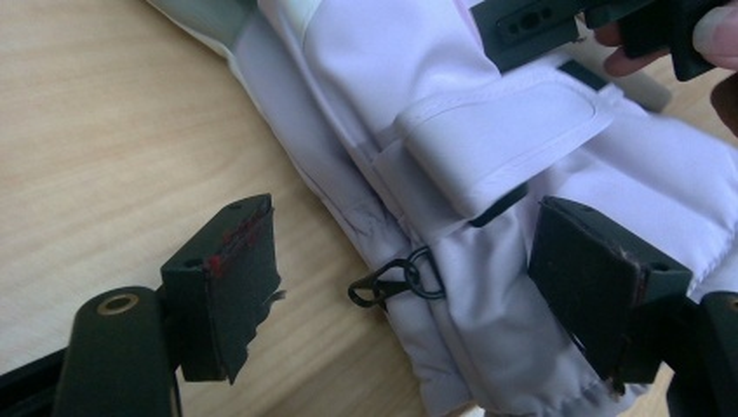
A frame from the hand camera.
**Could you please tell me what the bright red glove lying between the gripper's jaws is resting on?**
The glove is pale lavender, not red; it's on a wood-grain surface.

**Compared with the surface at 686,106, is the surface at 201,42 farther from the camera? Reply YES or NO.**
NO

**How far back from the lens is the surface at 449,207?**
about 87 mm

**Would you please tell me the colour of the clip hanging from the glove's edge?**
Black

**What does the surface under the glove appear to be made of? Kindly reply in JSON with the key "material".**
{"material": "wood or wood-look laminate"}

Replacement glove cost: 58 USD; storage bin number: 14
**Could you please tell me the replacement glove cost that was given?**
The replacement glove cost is 58 USD.

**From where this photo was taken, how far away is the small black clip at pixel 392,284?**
about 95 mm

